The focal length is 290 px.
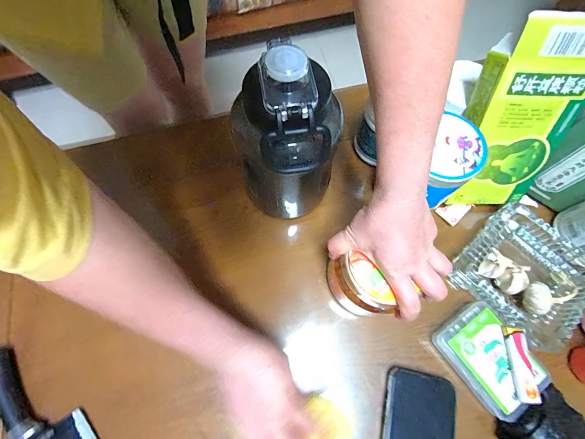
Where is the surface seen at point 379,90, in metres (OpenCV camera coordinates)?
(0.066, -0.097, 0.219)

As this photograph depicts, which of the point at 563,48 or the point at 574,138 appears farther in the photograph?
the point at 574,138

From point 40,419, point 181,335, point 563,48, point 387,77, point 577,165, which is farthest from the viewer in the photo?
point 577,165

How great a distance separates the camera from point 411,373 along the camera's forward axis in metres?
0.36

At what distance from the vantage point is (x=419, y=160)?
0.24 m

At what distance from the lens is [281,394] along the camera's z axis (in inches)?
12.26

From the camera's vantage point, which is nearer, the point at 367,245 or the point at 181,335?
the point at 181,335

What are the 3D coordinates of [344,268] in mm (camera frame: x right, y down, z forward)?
(59, 55, 327)

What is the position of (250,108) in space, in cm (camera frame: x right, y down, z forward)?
(-4.3, -11.3, 29.5)

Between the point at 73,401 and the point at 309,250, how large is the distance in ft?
1.16

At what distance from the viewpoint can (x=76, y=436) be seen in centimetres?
34.1

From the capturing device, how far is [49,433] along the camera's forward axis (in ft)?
1.11

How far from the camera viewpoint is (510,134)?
36.6 centimetres

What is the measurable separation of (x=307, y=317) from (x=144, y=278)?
0.746 ft

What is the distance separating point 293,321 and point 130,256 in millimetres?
232

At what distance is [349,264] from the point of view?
32.3 cm

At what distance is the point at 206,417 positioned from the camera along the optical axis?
1.169 ft

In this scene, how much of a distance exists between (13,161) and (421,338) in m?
0.45

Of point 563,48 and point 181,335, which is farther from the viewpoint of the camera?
point 563,48

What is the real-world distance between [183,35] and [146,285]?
365 millimetres

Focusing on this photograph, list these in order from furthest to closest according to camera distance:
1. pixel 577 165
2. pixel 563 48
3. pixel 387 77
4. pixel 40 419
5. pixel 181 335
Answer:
pixel 577 165
pixel 40 419
pixel 563 48
pixel 181 335
pixel 387 77

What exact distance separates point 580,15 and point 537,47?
1.52 inches

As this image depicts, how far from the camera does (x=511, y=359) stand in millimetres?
344
